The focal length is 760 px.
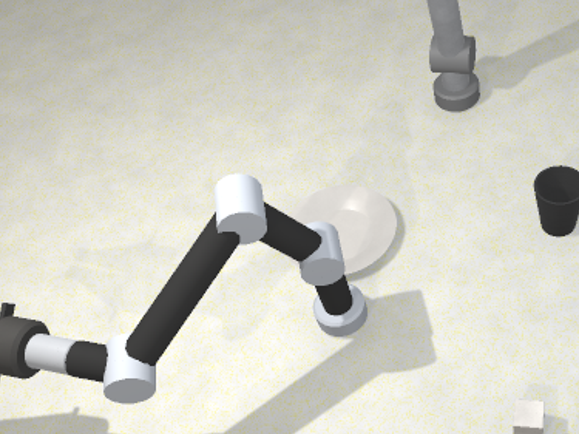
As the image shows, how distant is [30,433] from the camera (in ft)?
3.640

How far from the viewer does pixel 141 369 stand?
893 mm

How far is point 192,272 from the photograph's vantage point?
0.894m

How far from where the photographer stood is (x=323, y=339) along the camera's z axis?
108.3 cm

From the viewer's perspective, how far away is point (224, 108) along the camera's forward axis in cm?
146.2

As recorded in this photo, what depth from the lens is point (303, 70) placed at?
148.1cm

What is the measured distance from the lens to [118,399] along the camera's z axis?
90.9cm
